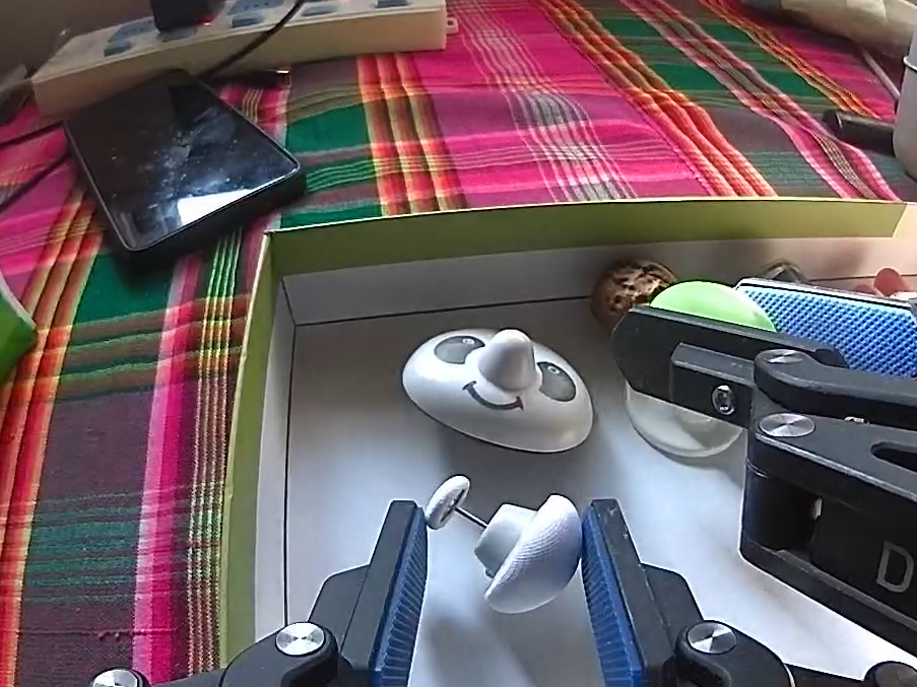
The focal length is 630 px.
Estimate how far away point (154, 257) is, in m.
0.19
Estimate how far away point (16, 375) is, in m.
0.16
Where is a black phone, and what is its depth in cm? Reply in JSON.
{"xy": [178, 172], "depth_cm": 21.7}
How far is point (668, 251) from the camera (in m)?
0.18
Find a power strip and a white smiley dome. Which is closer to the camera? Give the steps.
Power strip: at (387, 15), depth ≈ 29.6 cm
White smiley dome: at (500, 387), depth ≈ 13.8 cm
Depths: 13.8 < 29.6
Closer to the camera: white smiley dome
